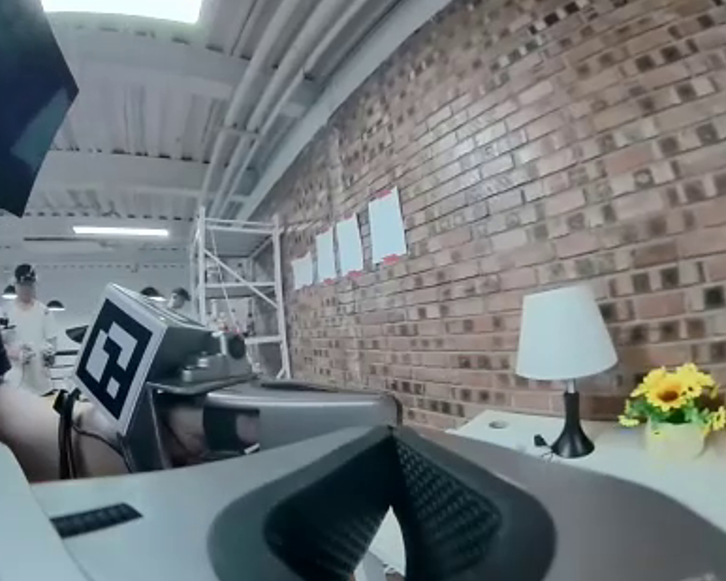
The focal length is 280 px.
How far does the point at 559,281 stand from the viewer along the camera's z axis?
0.649 metres

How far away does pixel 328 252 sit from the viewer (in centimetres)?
161.3

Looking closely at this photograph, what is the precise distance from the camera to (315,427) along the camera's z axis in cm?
13.6

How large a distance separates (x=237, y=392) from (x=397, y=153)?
1194 millimetres

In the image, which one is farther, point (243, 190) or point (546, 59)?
point (243, 190)

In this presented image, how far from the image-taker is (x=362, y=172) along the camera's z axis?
134.2 cm

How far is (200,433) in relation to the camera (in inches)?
5.39

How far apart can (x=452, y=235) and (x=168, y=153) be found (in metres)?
3.064

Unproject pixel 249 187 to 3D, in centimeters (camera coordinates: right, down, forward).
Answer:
(-129.8, -115.3, 302.9)

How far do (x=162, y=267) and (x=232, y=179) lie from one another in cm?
205.8

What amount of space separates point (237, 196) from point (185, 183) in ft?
1.933

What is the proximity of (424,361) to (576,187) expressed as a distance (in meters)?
0.779

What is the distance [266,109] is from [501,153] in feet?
5.413

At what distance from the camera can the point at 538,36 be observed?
598mm

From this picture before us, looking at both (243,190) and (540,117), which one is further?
(243,190)

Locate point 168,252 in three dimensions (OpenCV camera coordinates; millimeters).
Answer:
(-2810, -517, 3725)

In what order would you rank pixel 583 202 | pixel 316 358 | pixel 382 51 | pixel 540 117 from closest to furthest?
pixel 583 202, pixel 540 117, pixel 382 51, pixel 316 358

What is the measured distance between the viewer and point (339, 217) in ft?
4.975

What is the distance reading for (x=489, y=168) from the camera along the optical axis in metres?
0.798

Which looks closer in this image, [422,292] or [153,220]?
[422,292]

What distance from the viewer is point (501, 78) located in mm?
727

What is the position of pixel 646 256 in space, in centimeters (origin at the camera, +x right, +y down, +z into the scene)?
(64.7, -7.4, 47.1)

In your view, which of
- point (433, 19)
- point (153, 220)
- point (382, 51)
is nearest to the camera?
point (433, 19)
